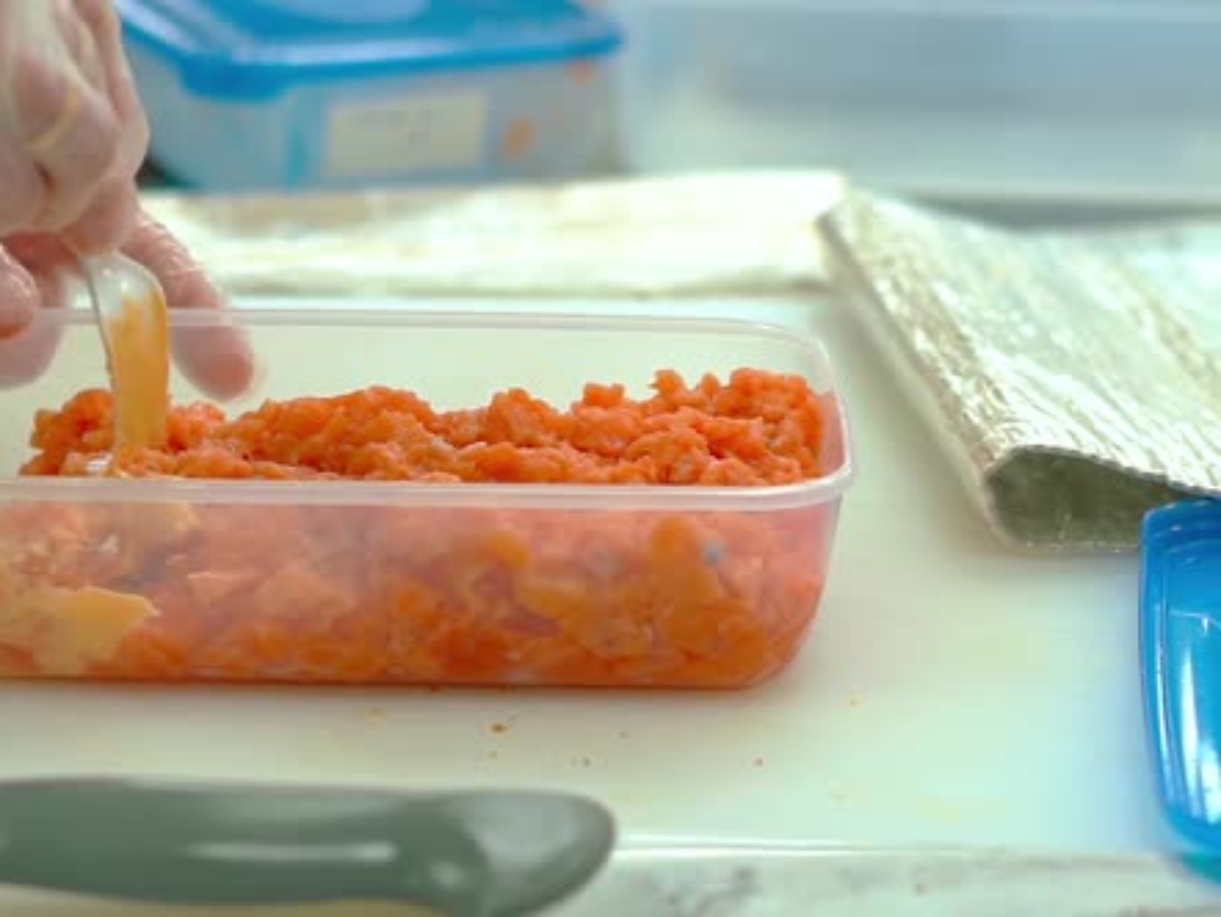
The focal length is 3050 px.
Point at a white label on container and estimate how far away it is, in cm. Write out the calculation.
Position in the image: (404, 133)
Endpoints: (327, 145), (484, 125)
Apparent size = √((484 - 327)² + (145 - 125)²) = 158 px
True size ≈ 4.7 cm
Depth = focal length · true size / apparent size = 3050 · 4.7 / 158 = 90.7 cm
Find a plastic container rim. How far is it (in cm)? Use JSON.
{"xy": [396, 493], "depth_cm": 60.4}
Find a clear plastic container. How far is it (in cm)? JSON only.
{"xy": [349, 534], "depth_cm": 60.7}
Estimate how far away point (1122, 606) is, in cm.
65.9
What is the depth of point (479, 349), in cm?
71.8
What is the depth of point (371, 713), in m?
0.62
